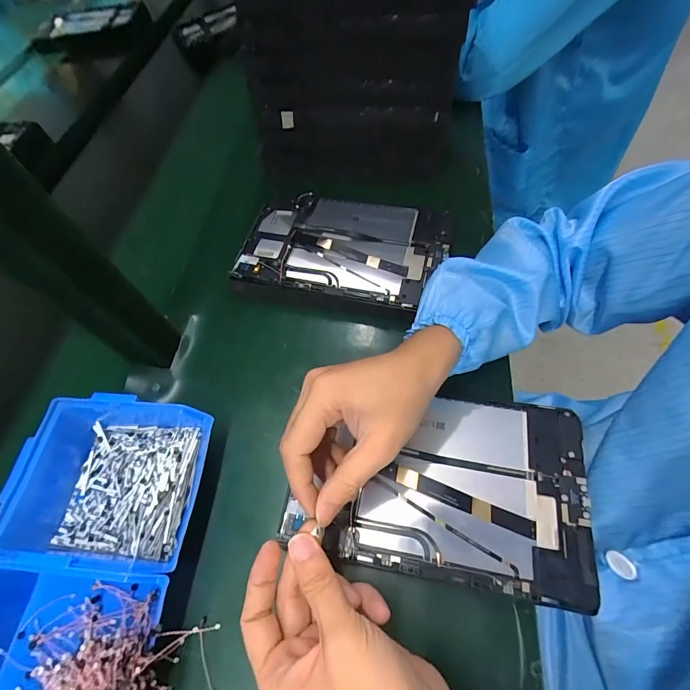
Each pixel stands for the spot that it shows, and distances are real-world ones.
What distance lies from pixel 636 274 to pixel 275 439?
33.3cm

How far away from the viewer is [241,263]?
43.4 cm

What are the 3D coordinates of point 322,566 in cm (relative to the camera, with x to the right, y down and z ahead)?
(-1.4, 13.4, 22.2)

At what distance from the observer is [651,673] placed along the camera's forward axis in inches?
10.27

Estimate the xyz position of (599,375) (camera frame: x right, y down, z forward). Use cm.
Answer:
(68.9, 8.2, 99.5)

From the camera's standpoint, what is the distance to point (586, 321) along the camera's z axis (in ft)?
1.17

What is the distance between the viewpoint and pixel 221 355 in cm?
40.6

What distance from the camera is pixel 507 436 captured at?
390mm

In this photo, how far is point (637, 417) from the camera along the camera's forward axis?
275mm

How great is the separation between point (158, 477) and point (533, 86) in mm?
756

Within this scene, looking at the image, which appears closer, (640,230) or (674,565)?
(674,565)

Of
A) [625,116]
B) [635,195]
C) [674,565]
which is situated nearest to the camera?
[674,565]

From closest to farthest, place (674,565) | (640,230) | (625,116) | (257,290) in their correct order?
1. (674,565)
2. (640,230)
3. (257,290)
4. (625,116)

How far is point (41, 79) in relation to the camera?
1.18m

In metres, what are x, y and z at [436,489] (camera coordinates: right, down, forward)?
(0.076, 0.120, 0.305)

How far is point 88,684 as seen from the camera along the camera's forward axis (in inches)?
9.00

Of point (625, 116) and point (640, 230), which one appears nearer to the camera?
point (640, 230)

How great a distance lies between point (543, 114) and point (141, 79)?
3.257ft

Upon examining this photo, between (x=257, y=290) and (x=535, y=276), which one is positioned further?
(x=257, y=290)

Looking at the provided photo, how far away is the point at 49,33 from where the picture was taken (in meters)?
0.90

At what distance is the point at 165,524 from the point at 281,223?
349mm

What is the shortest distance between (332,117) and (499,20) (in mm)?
260

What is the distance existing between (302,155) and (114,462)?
1.399 ft
